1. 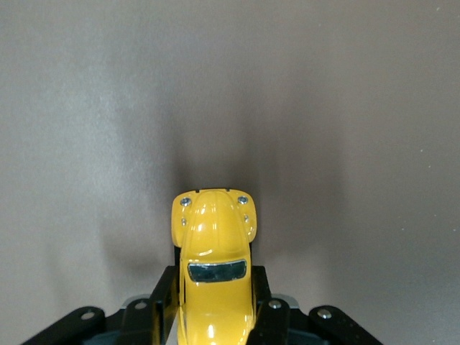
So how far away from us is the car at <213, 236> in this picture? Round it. 14 cm
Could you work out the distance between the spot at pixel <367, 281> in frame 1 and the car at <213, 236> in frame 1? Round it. 12 cm
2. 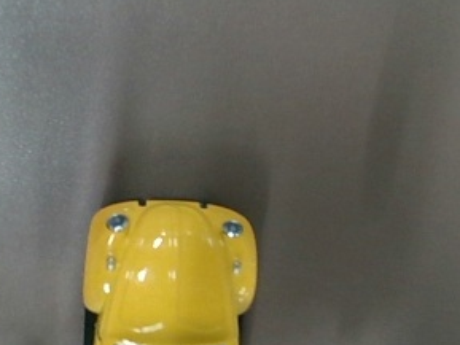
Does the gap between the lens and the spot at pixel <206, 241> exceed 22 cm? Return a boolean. False
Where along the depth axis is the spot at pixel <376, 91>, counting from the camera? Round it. 19 cm
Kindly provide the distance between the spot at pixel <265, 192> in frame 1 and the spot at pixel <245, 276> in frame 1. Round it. 5 cm
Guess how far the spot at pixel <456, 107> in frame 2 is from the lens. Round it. 19 cm
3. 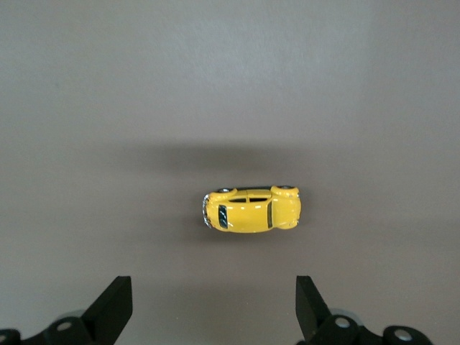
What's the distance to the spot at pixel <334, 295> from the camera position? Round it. 36 cm
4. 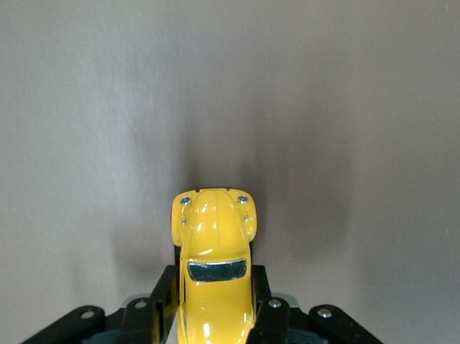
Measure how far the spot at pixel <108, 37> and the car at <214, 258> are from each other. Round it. 13 cm
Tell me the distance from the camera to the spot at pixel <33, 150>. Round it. 15 cm
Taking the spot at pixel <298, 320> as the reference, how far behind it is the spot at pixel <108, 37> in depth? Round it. 4 cm
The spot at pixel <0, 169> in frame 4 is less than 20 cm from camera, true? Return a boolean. True
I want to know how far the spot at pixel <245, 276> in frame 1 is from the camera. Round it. 14 cm
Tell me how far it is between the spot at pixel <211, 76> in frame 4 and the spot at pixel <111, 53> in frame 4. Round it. 6 cm
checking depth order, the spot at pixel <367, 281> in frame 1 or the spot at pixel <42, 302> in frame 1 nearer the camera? The spot at pixel <42, 302> in frame 1
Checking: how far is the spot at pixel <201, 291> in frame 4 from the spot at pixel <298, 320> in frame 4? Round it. 5 cm
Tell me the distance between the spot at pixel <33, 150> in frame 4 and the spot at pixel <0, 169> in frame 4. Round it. 2 cm
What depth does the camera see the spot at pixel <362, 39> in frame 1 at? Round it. 17 cm
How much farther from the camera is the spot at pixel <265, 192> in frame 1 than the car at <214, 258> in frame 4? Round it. 3 cm
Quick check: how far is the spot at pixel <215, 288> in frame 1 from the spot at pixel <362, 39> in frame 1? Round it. 17 cm
